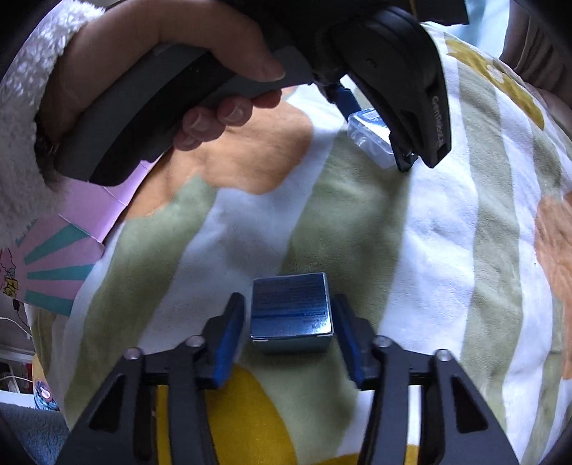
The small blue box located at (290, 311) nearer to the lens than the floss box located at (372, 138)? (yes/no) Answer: yes
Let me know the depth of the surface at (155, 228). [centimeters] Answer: approx. 15.4 cm
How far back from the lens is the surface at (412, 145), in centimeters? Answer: approx. 9.8 cm
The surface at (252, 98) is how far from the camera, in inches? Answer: approx. 3.6 in
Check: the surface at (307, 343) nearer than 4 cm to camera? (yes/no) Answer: no
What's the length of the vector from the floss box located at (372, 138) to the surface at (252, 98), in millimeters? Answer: approx. 98 mm
